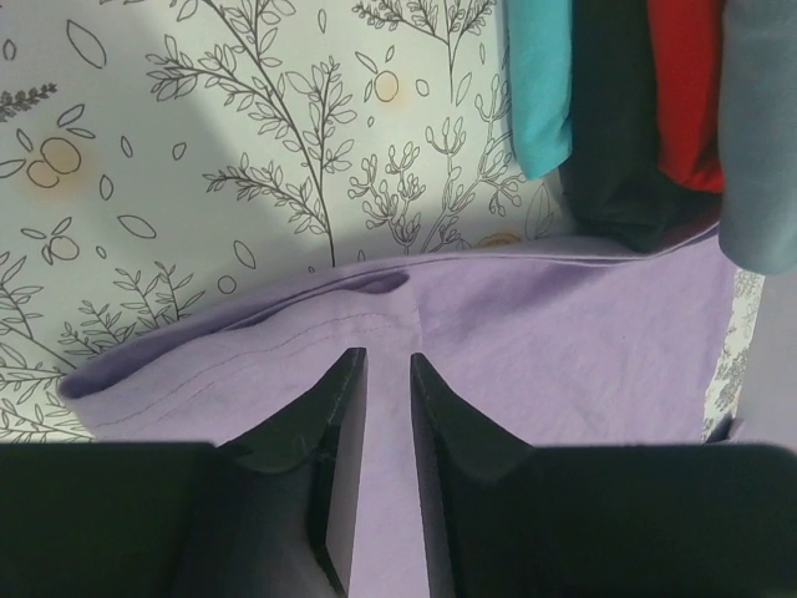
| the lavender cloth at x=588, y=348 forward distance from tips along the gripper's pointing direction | 0.08 meters. |
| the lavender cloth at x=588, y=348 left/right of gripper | Right. |
